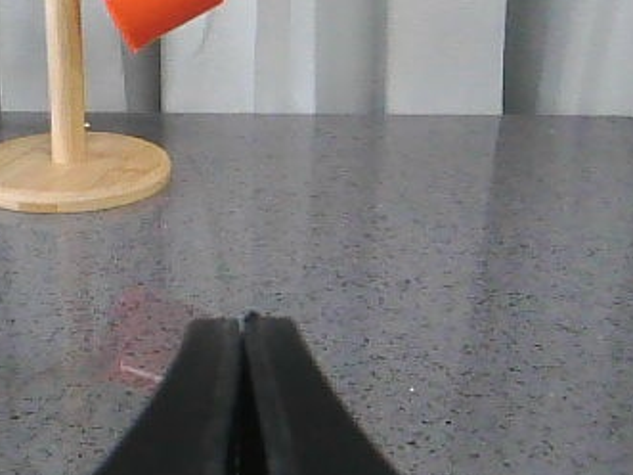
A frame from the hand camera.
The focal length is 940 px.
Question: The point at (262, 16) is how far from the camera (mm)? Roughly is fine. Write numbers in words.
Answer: seven hundred twenty-one millimetres

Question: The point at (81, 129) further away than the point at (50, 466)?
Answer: yes

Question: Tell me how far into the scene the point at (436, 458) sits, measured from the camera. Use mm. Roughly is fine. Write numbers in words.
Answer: three hundred forty-five millimetres

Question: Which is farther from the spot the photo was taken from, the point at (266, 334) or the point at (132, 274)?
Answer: the point at (132, 274)

